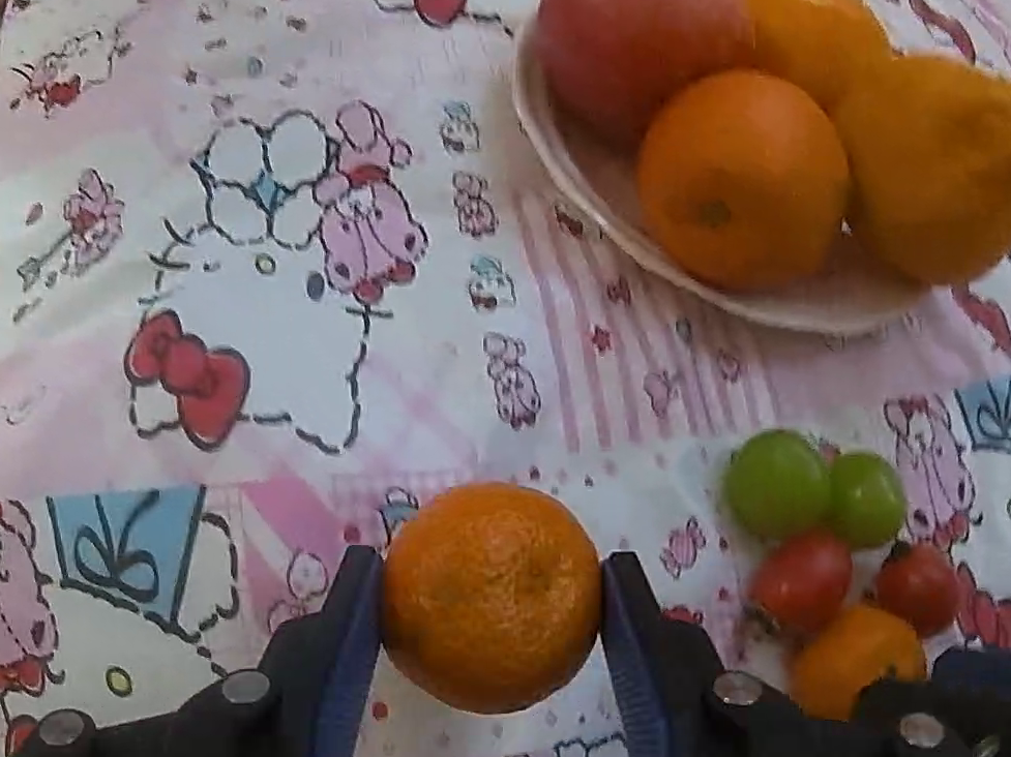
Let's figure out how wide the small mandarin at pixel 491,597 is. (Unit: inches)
around 1.5 in
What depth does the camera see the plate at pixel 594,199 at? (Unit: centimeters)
around 20.3 cm
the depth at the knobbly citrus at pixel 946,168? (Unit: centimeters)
around 15.1 cm
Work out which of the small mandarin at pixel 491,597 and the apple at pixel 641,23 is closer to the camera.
the small mandarin
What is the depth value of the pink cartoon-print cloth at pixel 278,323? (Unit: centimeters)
around 19.0 cm
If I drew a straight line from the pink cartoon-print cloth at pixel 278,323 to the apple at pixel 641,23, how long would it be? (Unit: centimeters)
around 15.0 cm
